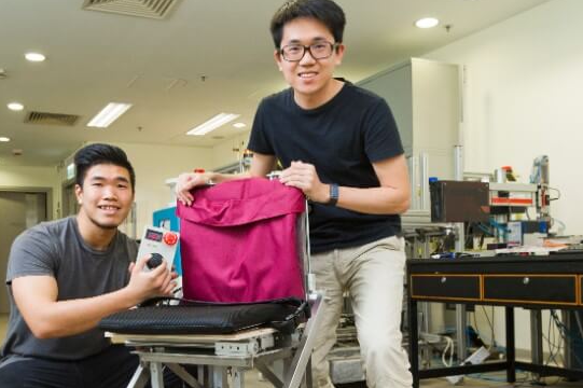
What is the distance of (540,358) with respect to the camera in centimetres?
380

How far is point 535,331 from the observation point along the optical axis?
12.9 feet

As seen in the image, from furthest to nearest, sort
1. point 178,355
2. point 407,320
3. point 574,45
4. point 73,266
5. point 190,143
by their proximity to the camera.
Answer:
point 190,143 > point 574,45 > point 407,320 > point 73,266 > point 178,355

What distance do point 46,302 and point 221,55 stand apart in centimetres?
456

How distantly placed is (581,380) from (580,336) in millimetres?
605

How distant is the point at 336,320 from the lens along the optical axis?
5.84 feet

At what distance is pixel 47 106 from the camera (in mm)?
7221

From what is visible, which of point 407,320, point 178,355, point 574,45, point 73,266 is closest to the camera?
point 178,355

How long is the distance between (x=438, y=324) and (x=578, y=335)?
3.70 ft

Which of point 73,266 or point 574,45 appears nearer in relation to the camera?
point 73,266

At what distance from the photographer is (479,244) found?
4.44m

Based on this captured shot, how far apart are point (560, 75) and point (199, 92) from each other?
3709mm

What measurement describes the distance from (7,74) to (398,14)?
3832 mm

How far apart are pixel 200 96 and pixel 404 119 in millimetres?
2763

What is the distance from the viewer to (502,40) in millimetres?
5339

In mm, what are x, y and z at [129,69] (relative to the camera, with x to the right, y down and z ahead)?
(-1616, -1222, 6029)

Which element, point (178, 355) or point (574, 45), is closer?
point (178, 355)

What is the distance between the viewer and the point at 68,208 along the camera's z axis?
34.0ft

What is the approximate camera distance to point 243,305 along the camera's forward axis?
1381mm

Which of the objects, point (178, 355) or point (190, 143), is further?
point (190, 143)

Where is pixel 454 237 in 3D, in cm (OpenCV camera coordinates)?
(108, 31, 415)

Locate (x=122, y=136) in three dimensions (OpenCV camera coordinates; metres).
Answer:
(-2.58, -0.86, 9.10)

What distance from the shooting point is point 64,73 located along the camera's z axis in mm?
6076
